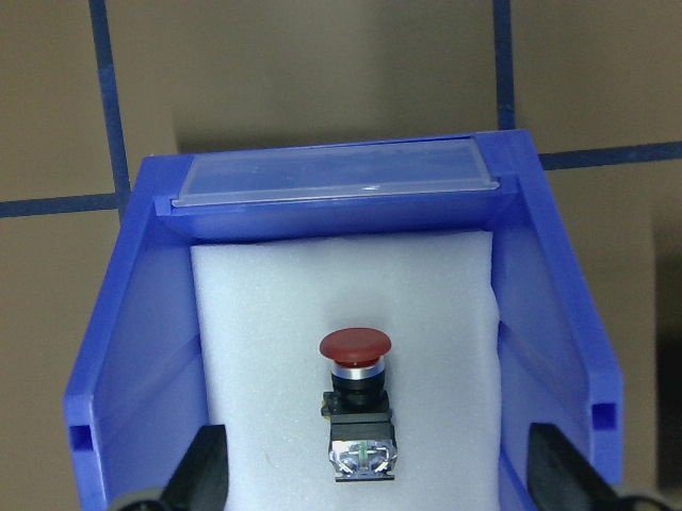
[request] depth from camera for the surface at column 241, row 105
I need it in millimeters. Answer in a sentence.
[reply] Relative to the camera, the surface at column 241, row 105 sits at a depth of 300 mm.
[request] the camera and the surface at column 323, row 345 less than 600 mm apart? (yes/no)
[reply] yes
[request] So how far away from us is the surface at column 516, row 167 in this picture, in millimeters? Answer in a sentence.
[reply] The camera is separated from the surface at column 516, row 167 by 236 mm.
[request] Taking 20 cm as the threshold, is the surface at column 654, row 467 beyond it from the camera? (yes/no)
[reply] yes
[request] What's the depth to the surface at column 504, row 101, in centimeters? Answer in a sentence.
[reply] The estimated depth of the surface at column 504, row 101 from the camera is 29.3 cm.
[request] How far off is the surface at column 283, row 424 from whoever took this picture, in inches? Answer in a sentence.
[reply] From where the picture was taken, the surface at column 283, row 424 is about 11.7 in away.
